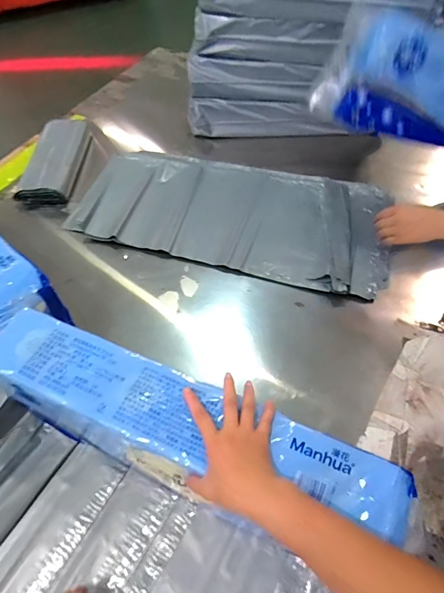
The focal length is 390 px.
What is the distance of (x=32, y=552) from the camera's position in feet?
1.943

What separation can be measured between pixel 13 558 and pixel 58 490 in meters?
0.104

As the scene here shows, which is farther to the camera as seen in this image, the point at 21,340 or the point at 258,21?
the point at 258,21

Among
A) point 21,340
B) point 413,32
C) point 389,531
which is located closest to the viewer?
point 389,531

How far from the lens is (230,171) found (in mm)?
1132

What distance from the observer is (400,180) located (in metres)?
1.209

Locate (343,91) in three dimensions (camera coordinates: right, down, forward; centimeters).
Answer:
(27.0, -45.3, 86.2)

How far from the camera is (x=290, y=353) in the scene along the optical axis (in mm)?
820

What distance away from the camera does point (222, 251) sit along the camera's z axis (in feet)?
3.142

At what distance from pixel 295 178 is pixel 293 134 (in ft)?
0.641

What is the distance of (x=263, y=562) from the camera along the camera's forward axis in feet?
1.932

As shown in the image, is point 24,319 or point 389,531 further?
point 24,319

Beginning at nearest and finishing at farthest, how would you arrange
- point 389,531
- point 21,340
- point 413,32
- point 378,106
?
point 389,531, point 21,340, point 413,32, point 378,106

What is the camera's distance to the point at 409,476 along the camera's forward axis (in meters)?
0.468

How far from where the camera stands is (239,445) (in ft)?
1.521

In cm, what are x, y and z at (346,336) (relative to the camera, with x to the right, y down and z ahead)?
(26.3, 8.5, 82.6)

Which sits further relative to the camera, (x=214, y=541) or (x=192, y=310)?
(x=192, y=310)

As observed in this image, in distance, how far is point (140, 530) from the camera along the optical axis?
60.9cm

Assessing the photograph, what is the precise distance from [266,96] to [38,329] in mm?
942

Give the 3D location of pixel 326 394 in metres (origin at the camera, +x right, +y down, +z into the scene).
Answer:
(0.204, 0.191, 0.761)

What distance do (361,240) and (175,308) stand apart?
0.480 metres

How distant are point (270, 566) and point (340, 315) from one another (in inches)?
19.16

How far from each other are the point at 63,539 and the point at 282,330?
538 millimetres
